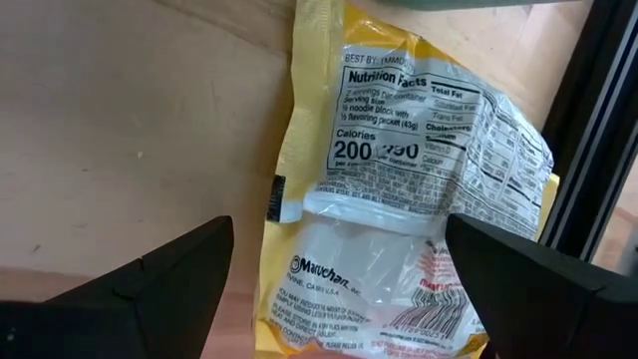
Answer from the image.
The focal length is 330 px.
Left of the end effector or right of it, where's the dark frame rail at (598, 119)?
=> right
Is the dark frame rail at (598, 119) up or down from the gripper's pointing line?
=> up
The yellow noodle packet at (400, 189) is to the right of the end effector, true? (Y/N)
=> Y.
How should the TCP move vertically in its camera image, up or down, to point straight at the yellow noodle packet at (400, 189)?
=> up
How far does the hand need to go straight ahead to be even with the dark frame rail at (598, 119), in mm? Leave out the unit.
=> 84
